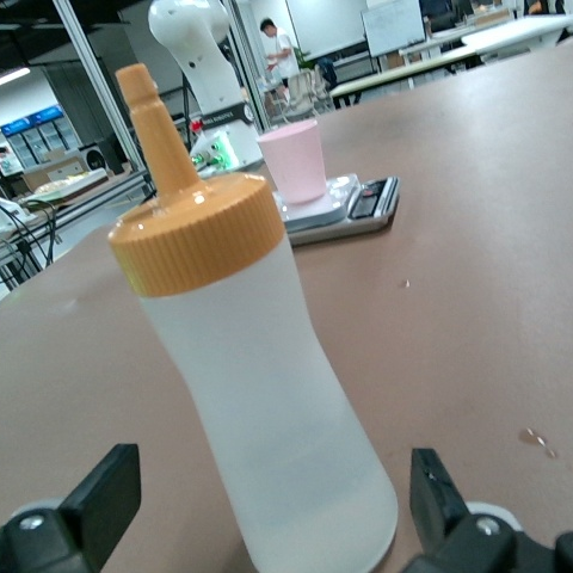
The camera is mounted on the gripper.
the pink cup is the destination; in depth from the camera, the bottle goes farther
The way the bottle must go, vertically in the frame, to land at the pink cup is up.
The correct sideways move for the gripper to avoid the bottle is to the right.
